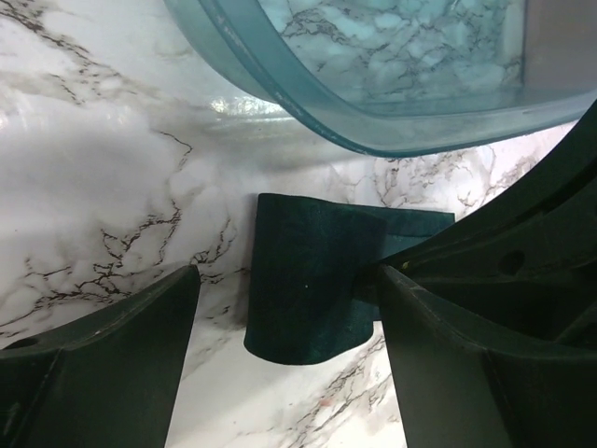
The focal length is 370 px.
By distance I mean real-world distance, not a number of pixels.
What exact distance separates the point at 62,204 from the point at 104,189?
0.047 feet

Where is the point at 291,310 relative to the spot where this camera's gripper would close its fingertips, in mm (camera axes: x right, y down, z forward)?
(2, 16, 6)

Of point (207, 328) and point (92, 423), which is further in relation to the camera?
point (207, 328)

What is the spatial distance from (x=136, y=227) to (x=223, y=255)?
0.133ft

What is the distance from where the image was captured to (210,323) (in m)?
0.168

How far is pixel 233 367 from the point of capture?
0.180m

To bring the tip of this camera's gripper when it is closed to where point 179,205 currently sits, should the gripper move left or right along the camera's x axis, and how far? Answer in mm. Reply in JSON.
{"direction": "left", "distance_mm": 44}

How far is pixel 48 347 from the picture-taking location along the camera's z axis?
7.0 cm

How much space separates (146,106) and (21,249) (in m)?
0.066

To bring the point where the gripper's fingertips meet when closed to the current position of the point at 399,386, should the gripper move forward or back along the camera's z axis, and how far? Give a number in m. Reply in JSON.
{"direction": "back", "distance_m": 0.031}

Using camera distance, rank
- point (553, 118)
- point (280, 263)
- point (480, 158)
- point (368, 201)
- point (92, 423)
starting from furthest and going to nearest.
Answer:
point (480, 158)
point (368, 201)
point (553, 118)
point (280, 263)
point (92, 423)

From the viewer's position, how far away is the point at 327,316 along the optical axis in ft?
0.541

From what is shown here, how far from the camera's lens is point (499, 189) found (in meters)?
0.340

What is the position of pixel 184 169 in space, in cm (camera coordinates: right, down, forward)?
(-4.8, -2.4, 15.1)

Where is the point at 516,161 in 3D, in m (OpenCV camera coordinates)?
(0.212, -0.066, 0.356)

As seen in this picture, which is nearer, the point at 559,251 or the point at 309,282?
the point at 559,251

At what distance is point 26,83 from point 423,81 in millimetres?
220

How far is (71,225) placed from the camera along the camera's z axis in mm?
128

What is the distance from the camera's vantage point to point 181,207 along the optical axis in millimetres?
152

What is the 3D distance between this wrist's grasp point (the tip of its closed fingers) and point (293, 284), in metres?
0.008

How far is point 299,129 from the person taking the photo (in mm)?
185

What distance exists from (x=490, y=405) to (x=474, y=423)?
0.010 m

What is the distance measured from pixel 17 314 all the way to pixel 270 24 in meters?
0.123

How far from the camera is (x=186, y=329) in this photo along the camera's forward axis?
0.134m

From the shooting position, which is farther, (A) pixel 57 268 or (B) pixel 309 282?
(B) pixel 309 282

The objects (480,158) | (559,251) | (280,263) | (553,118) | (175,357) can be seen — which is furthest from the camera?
(480,158)

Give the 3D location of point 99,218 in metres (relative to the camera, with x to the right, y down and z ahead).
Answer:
(-0.074, -0.004, 0.134)
